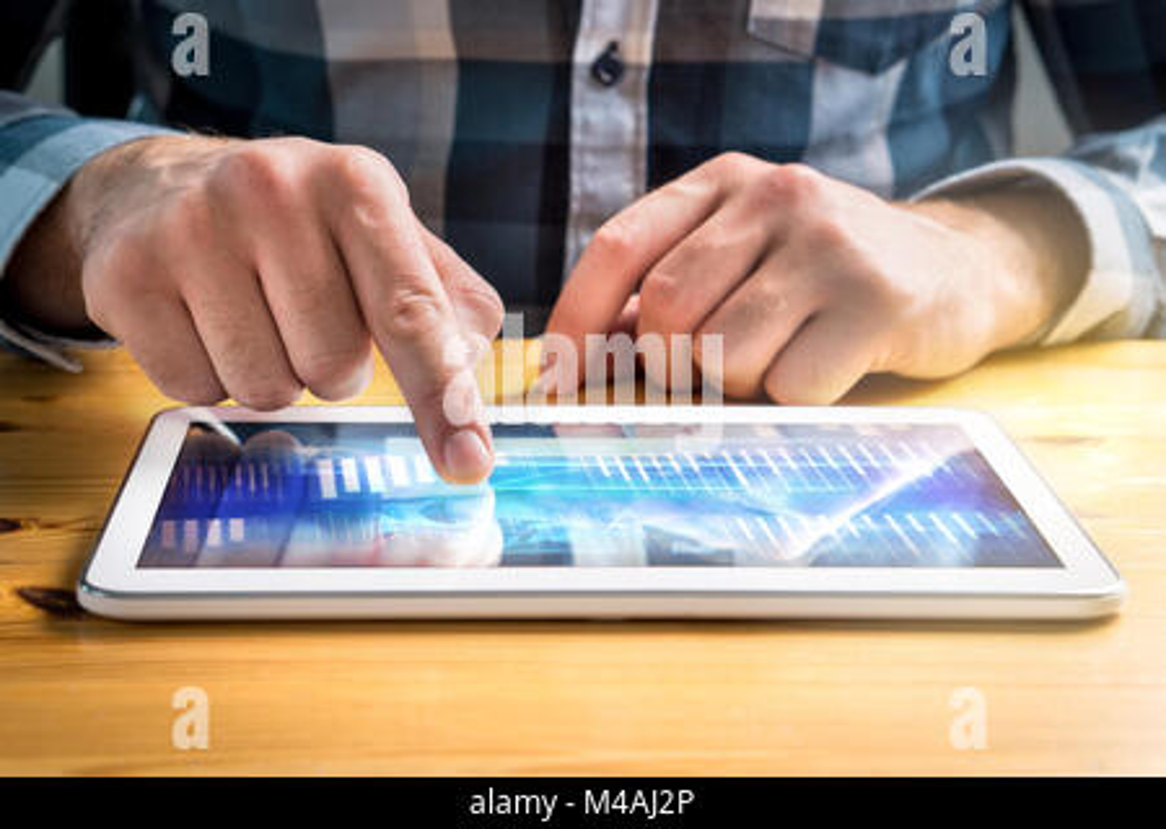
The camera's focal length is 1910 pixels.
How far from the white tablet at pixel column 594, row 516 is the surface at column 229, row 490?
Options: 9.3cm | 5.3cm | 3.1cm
9.3cm
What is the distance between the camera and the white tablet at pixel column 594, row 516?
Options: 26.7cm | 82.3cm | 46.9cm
46.9cm
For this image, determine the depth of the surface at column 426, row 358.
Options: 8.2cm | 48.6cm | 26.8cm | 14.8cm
48.6cm
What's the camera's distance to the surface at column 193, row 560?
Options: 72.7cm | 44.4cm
44.4cm
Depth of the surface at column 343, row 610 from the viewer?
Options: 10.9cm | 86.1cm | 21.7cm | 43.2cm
43.2cm
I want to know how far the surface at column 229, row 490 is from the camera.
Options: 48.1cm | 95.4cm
48.1cm
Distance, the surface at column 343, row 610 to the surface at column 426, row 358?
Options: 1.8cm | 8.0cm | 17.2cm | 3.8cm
8.0cm
